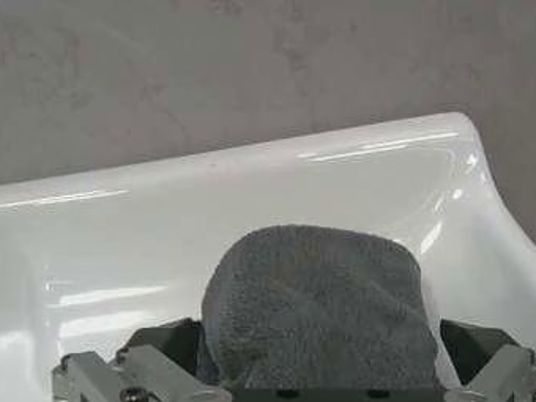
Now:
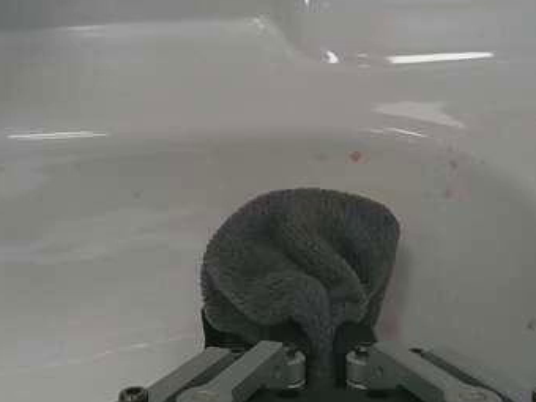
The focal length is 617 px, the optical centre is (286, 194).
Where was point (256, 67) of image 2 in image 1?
out of view
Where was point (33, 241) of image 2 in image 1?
out of view
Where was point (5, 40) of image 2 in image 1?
out of view
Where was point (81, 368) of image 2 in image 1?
out of view
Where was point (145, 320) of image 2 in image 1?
out of view
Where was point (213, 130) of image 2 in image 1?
out of view
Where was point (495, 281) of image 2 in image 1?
out of view
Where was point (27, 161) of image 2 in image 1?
out of view
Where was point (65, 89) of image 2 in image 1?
out of view
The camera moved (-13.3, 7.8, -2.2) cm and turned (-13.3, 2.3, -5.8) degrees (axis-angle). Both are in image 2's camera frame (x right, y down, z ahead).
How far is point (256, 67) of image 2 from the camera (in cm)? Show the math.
Match in image 1: out of view, so can't triangulate
Depth ≈ 29.9 cm
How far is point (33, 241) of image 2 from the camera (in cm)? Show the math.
Match in image 1: out of view, so can't triangulate
Depth ≈ 27.9 cm
